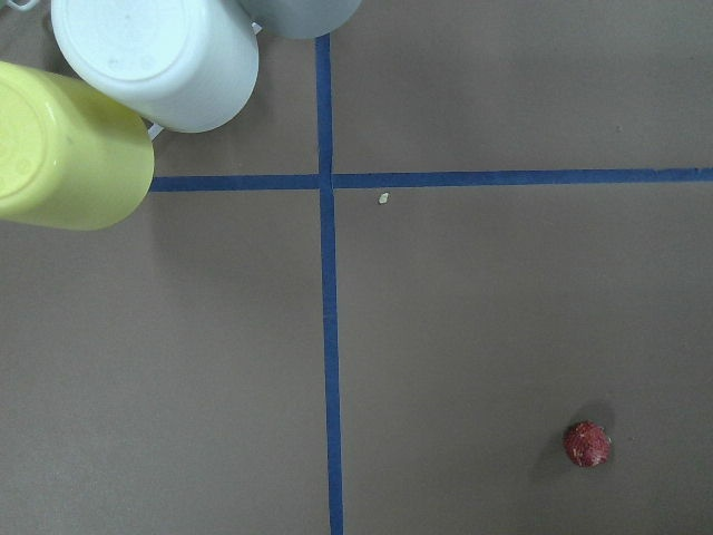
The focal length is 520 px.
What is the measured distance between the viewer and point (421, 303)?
1.196 ft

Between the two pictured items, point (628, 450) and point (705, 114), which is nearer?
point (705, 114)

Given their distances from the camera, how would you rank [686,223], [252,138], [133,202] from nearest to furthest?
[133,202] < [252,138] < [686,223]

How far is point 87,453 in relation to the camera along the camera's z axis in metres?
0.359

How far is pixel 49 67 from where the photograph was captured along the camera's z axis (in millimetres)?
329

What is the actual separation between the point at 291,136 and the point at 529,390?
0.247 metres

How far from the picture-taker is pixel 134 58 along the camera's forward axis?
0.189 m

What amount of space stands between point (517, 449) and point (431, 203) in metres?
0.192

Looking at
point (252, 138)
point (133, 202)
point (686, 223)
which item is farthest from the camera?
point (686, 223)

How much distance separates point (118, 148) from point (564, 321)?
0.307 meters

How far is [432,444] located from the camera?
37.7 cm

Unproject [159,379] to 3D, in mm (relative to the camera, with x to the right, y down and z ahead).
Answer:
(-136, 75, 357)

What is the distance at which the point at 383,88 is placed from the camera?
1.137ft

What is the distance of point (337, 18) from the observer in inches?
10.32

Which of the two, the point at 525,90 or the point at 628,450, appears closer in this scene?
the point at 525,90

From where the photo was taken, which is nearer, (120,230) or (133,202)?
(133,202)

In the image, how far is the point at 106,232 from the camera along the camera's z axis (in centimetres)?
34.4

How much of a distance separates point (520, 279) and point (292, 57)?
0.713 ft

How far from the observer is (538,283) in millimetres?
369

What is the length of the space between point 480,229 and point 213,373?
0.694 ft

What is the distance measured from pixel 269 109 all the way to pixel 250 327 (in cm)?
14.7

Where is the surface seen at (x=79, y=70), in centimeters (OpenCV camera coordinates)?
(-10.2, -7.4, 19.0)

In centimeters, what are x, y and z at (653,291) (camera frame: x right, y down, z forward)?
(21.5, 1.5, 37.6)
